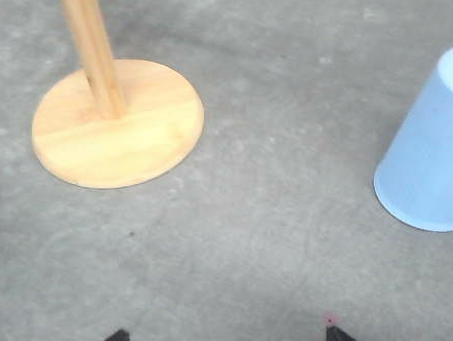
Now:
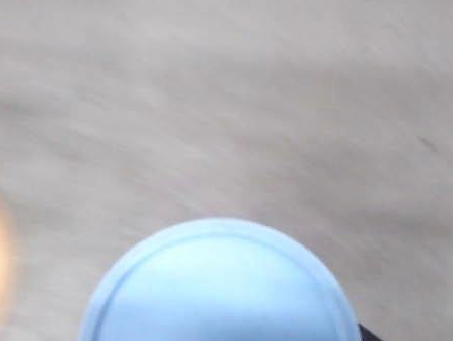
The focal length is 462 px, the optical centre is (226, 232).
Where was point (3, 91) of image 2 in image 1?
[221, 40]
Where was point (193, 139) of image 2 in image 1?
[356, 87]
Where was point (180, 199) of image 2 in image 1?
[342, 118]
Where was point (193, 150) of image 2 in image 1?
[355, 93]
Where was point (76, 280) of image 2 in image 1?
[255, 149]
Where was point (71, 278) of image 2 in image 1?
[252, 147]
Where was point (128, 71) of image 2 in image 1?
[314, 45]
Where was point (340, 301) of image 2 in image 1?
moved
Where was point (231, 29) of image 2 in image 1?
[390, 37]
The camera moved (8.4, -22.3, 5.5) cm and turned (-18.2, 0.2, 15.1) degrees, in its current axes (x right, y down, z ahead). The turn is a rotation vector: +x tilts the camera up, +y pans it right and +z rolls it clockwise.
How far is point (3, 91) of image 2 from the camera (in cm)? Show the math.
In image 1: (221, 40)
Lens distortion: small
With the camera's turn undone = (221, 40) rotated by (18.2, -0.2, -15.1) degrees = (135, -154)
Disparity in y = -154 - 91 = -245 px
Pixels from centre = -154 - 232 = -386 px
Depth = (focal length * move down - pixels from centre * move ahead) / disparity = (462 * (-22.3) - (-386) * 5.5) / (-245) = (-10302.6 - (-2123)) / (-245) = -8179.6 / (-245) = 33.4 cm
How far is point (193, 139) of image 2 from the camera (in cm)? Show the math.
In image 1: (356, 87)
Lens distortion: small
With the camera's turn undone = (356, 87) rotated by (18.2, -0.2, -15.1) degrees = (307, -134)
Disparity in y = -134 - 139 = -273 px
Pixels from centre = -134 - 232 = -366 px
Depth = (focal length * move down - pixels from centre * move ahead) / disparity = (462 * (-22.3) - (-366) * 5.5) / (-273) = (-10302.6 - (-2013)) / (-273) = -8289.6 / (-273) = 30.4 cm
